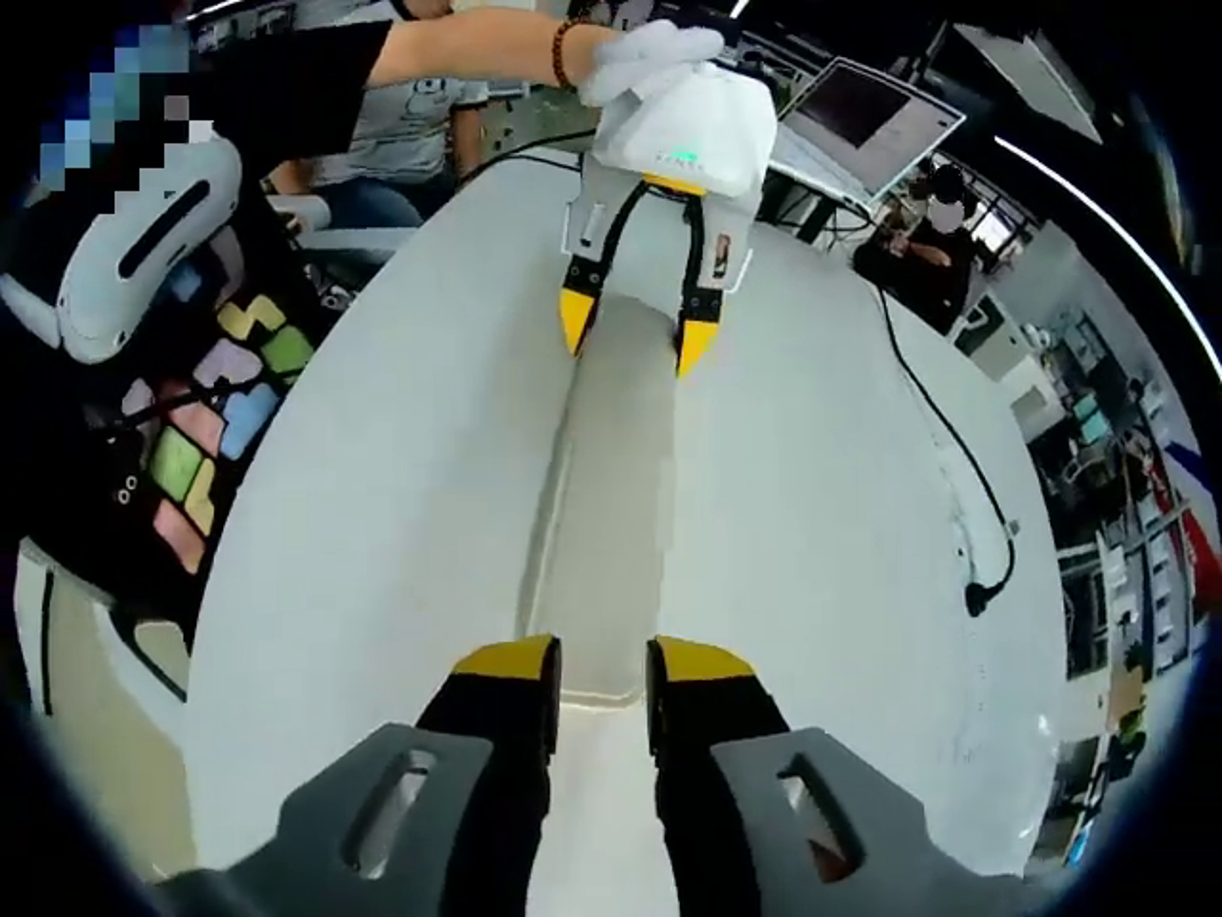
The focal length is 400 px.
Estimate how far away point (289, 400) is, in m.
0.191
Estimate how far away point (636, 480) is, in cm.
19.0
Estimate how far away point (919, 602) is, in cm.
24.1
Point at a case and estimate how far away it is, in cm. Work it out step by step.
Pixel: (623, 556)
Endpoints: (554, 491), (670, 515)
Size in the image = sqrt((670 - 554)^2 + (515 - 491)^2) = 118 px
Real size ≈ 5.5 cm
Distance = focal length * real size / size in the image = 400 * 5.5 / 118 = 18.6 cm
